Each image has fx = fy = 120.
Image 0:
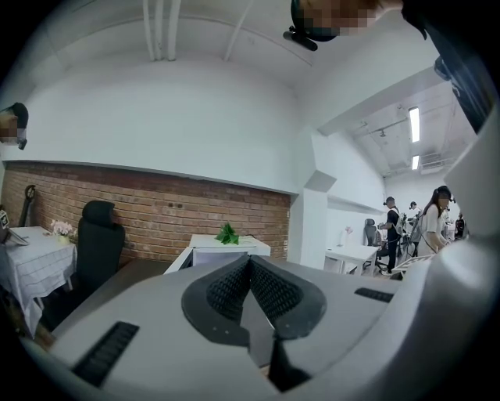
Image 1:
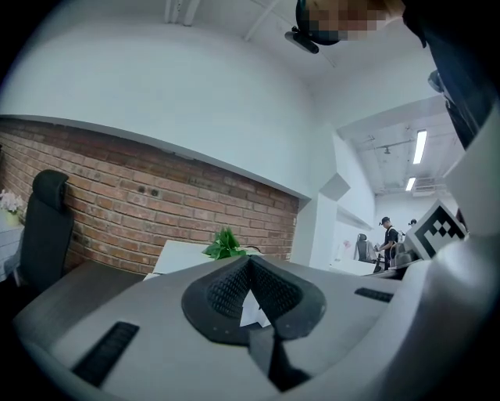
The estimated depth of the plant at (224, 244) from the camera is 364 millimeters.
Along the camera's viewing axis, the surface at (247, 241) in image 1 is 747 millimeters out.
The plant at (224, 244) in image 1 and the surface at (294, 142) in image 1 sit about 893 millimeters from each other.
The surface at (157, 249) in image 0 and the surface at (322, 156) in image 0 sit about 1671 millimeters from each other.
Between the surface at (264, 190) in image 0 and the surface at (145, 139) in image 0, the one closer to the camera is the surface at (145, 139) in image 0.
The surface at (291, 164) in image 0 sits 1149 millimeters from the camera.
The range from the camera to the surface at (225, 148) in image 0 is 879 millimeters.
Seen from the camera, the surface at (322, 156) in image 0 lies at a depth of 1047 millimeters.
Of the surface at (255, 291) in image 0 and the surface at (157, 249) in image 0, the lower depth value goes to the surface at (255, 291) in image 0.
